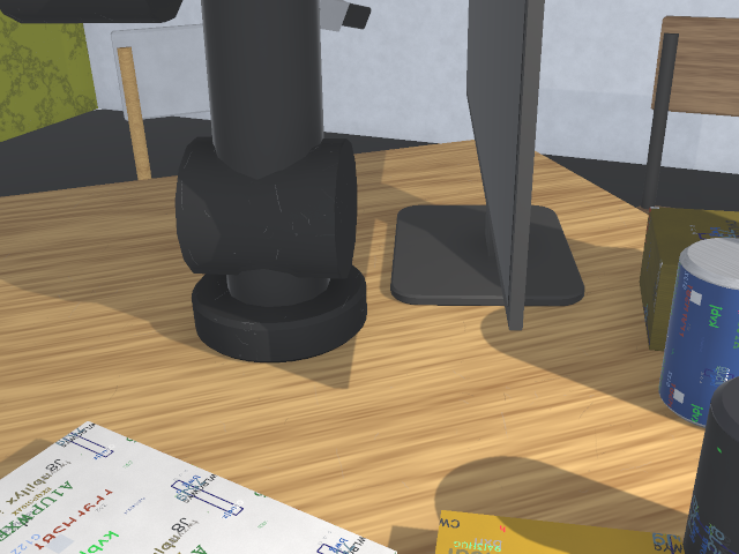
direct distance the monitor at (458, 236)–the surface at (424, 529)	39.8 cm
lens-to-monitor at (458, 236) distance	79.6 cm
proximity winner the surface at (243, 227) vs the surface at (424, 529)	The surface at (424, 529)
